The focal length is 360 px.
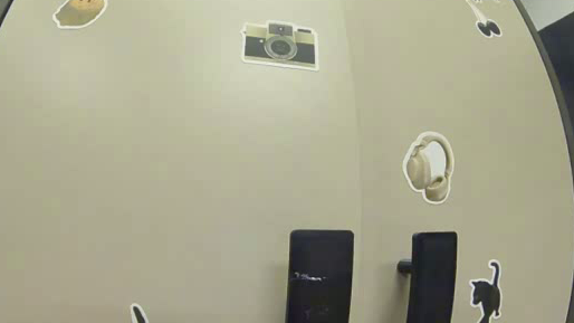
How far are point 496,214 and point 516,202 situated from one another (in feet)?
0.09

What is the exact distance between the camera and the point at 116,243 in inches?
6.48

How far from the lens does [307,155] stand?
204 mm

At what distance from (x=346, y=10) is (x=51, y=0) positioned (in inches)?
8.67

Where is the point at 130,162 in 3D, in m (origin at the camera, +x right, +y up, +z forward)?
(-0.084, 0.000, 0.178)

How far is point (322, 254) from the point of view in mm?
153

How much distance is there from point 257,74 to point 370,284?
15.6 centimetres

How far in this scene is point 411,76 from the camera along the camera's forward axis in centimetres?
24.2

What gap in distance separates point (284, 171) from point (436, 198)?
104 mm

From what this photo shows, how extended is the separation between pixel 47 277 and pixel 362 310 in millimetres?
177

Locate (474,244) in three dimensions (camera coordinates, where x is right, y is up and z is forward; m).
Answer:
(0.132, -0.061, 0.218)

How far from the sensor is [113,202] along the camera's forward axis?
170 mm

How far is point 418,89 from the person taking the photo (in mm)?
240

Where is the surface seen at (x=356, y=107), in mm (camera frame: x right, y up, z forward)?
(45, 38, 222)

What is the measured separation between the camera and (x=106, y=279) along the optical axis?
0.16 metres

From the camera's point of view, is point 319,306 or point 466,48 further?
point 466,48

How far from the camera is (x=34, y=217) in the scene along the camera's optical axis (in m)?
0.16

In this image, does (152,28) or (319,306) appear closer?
(319,306)

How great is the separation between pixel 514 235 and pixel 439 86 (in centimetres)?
13.8

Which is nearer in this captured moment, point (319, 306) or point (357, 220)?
point (319, 306)

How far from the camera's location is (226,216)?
18.3 centimetres
